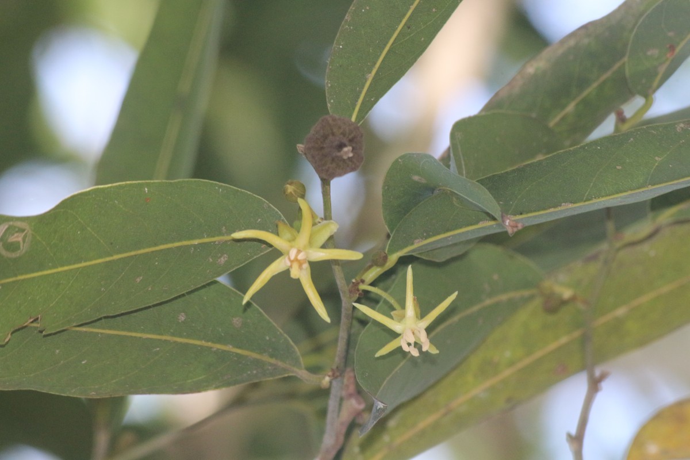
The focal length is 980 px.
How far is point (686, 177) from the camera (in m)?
0.187
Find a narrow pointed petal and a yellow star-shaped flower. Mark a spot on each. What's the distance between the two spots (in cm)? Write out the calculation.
Narrow pointed petal: at (313, 293), depth ≈ 18.1 cm
Yellow star-shaped flower: at (298, 253), depth ≈ 18.1 cm
Difference in the image plane ≈ 0.8 cm
Depth difference = 18.1 - 18.1 = 0.0 cm
Distance = √(difference in the image plane² + depth difference²) = √(0.8² + 0.0²) = 0.8 cm
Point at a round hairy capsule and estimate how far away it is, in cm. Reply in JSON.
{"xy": [334, 147], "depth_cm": 17.8}
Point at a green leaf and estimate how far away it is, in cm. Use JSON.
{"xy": [454, 328], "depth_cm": 23.0}
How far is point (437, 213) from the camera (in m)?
0.194
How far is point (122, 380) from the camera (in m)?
0.210
